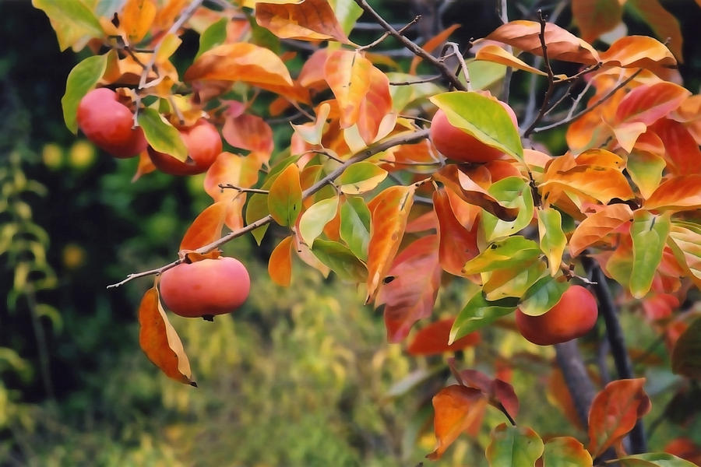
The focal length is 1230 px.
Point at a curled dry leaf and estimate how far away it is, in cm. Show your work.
Location: (162, 339)
Endpoints: (143, 294), (181, 382)
Apparent size = sqrt((181 - 143)^2 + (382 - 294)^2) = 96 px
True size: about 7.7 cm
Distance = focal length * true size / apparent size = 1230 * 7.7 / 96 = 98.7 cm
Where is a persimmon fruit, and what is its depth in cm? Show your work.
Location: (206, 287)
Endpoints: (160, 293), (250, 281)
Apparent size = sqrt((250 - 160)^2 + (293 - 281)^2) = 91 px
True size: about 7.2 cm
Distance = focal length * true size / apparent size = 1230 * 7.2 / 91 = 97.3 cm
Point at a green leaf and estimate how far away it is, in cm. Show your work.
Location: (481, 120)
Endpoints: (438, 94), (523, 147)
Apparent size = sqrt((523 - 438)^2 + (147 - 94)^2) = 100 px
True size: about 7.6 cm
Distance = focal length * true size / apparent size = 1230 * 7.6 / 100 = 93.5 cm
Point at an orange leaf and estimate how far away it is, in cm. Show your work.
Location: (385, 232)
Endpoints: (368, 302), (398, 187)
Apparent size = sqrt((398 - 368)^2 + (302 - 187)^2) = 119 px
True size: about 9.6 cm
Distance = focal length * true size / apparent size = 1230 * 9.6 / 119 = 99.2 cm
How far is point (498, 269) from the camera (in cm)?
95.1
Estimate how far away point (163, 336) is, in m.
0.979
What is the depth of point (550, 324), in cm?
99.8
